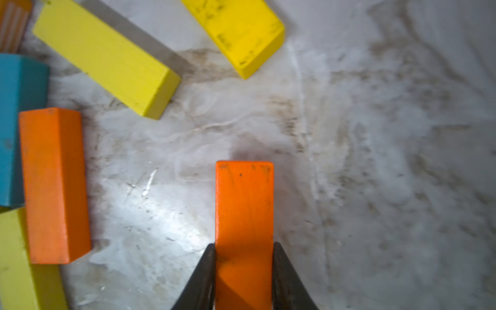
<question>If the jaws kept going straight ahead, would they pass within 4.2 centimetres of the yellow block located at x=128, y=72?</question>
<answer>No.</answer>
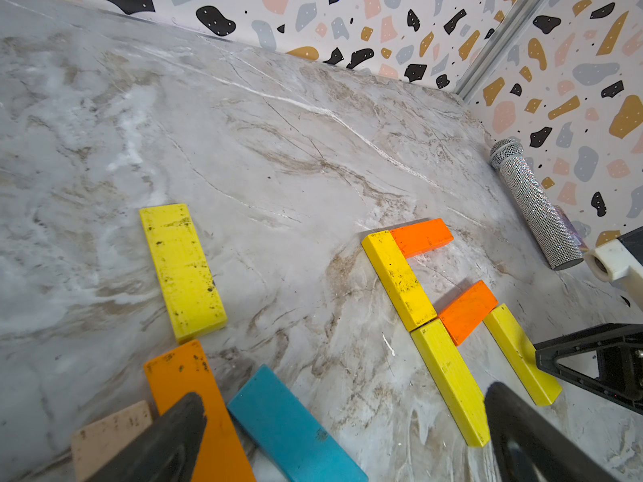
<question>If the jaws kept going straight ahead, would they pass within 3 centimetres of the teal-blue plank?</question>
<answer>No.</answer>
